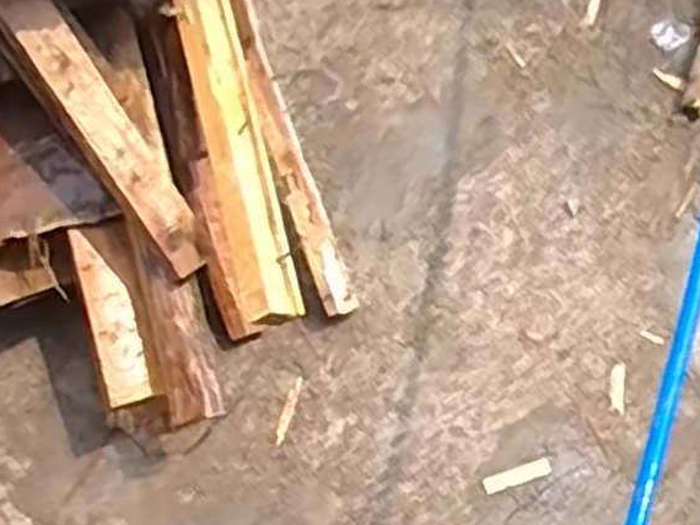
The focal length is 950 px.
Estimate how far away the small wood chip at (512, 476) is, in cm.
143.3
